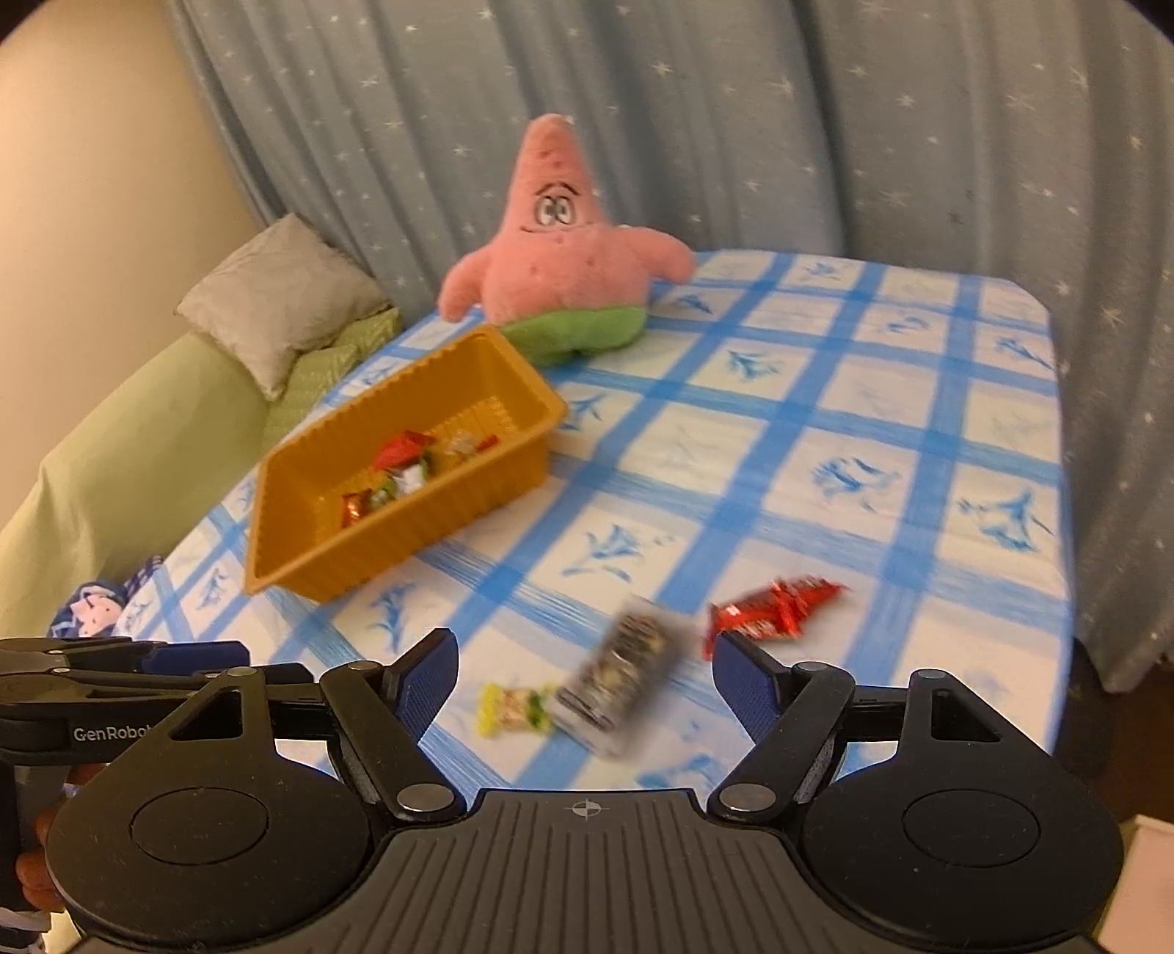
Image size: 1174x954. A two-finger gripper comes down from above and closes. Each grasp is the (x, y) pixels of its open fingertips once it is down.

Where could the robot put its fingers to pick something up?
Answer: [[563, 658], [650, 774]]

